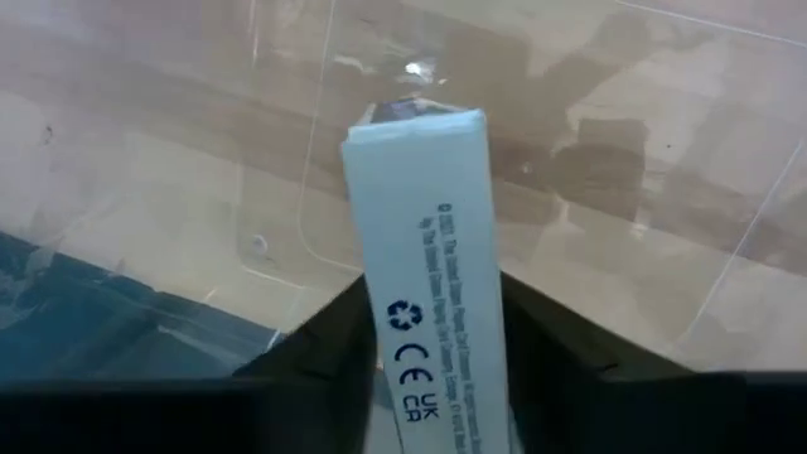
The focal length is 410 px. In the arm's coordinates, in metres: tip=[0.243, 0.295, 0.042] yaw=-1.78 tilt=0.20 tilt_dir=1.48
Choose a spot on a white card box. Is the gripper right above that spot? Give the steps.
White card box: pixel (423, 240)
Going straight down, the gripper lands at: (441, 294)
Offset right in the picture ≈ -0.001 m
Offset up in the picture ≈ 0.028 m
Picture right, in the arm's axes = (cos(yaw), sin(yaw)) = (cos(-1.78), sin(-1.78)) = (-0.208, -0.978)
Picture up, in the arm's axes = (-sin(yaw), cos(yaw)) = (0.978, -0.208)
Move = offset right × picture right + offset up × picture up = -0.001 × (-0.208, -0.978) + 0.028 × (0.978, -0.208) = (0.028, -0.005) m
New position = tip + move = (0.243, 0.295) + (0.028, -0.005) = (0.271, 0.290) m
Length of the move = √(0.028² + (-0.005)²) = 0.028 m
Lined up (within 0.02 m)? 0.028 ≥ 0.02, so no
